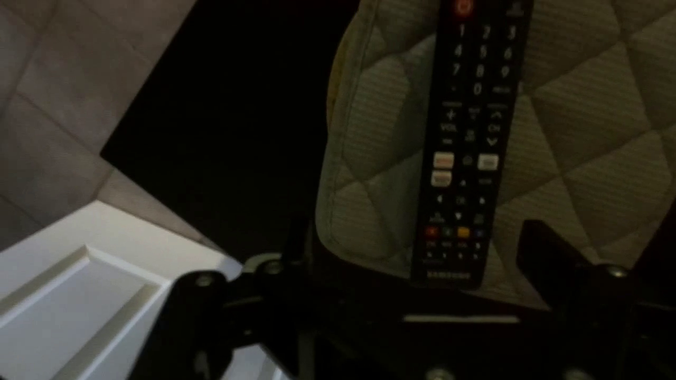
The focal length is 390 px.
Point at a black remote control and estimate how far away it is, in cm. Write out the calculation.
Pixel: (470, 142)
Edge pixels: (426, 134), (506, 147)
Size in the image = √((506 - 426)² + (147 - 134)²) = 81 px
Actual size ≈ 4.2 cm
Distance = focal length · actual size / size in the image = 390 · 4.2 / 81 = 20.2 cm
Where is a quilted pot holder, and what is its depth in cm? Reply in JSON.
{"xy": [581, 105], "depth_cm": 21.2}
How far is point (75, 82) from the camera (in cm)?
96.0
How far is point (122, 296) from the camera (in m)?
0.86
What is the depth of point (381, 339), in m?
0.08
